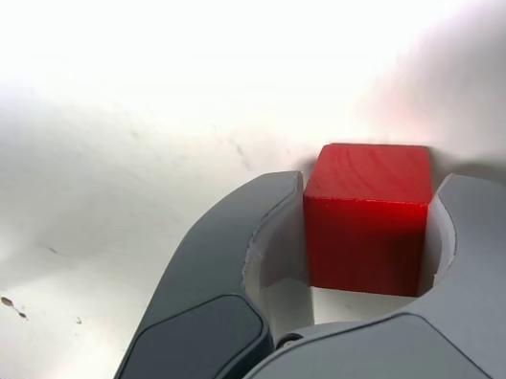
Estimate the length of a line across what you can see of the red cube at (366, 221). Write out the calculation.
True size ≈ 5.5 cm
Edges: (361, 292), (372, 145)
Apparent size = √((372 − 361)² + (292 − 145)²) = 147 px
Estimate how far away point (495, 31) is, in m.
0.118
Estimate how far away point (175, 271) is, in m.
0.083
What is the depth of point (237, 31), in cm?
13.8
